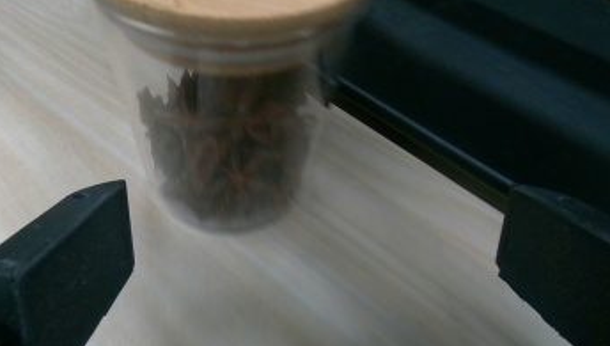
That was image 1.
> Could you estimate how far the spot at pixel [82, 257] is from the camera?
6.6 centimetres from the camera.
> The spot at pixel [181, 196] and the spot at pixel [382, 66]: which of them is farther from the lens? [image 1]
The spot at pixel [382, 66] is deeper.
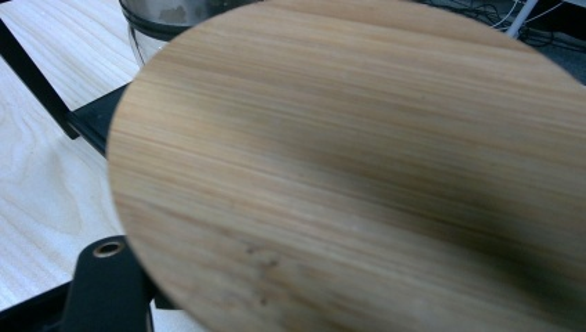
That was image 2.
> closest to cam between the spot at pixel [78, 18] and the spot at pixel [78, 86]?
The spot at pixel [78, 86] is closer.
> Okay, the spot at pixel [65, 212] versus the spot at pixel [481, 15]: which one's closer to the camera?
The spot at pixel [65, 212] sits closer.
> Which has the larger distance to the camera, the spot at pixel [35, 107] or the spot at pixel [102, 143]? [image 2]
The spot at pixel [35, 107] is further away.
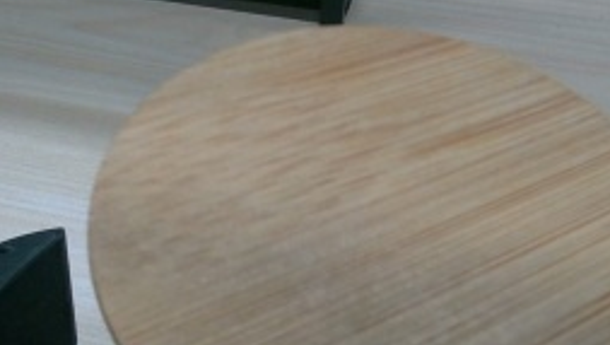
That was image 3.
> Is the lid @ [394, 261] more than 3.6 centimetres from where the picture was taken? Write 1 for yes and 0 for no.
1
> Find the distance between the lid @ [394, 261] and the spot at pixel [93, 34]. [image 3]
About 22.2 centimetres apart.
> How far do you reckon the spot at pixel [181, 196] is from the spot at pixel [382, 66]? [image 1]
That's roughly 11.2 centimetres.
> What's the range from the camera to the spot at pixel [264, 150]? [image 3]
6.2 centimetres, roughly.
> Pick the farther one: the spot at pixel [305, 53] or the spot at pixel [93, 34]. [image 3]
The spot at pixel [93, 34], I'd say.
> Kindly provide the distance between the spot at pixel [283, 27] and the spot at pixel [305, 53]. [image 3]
It's about 17.8 centimetres.
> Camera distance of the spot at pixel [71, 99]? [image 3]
That's 20.3 centimetres.
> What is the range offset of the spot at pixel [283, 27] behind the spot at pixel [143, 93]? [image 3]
About 3.8 centimetres further away.
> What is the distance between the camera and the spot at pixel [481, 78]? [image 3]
It's about 7.4 centimetres away.
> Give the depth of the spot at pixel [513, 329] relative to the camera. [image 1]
About 13.3 centimetres from the camera.
